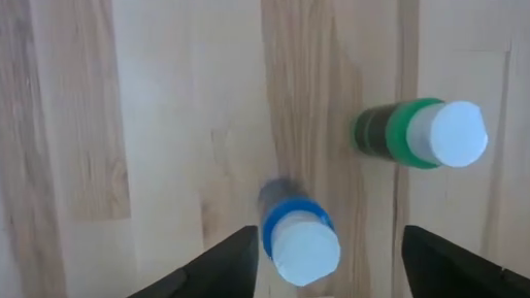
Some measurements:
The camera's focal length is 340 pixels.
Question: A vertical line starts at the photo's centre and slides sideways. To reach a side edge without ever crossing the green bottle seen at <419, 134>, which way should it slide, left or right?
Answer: Left

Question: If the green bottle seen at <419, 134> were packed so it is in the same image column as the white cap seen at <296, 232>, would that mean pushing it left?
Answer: Yes

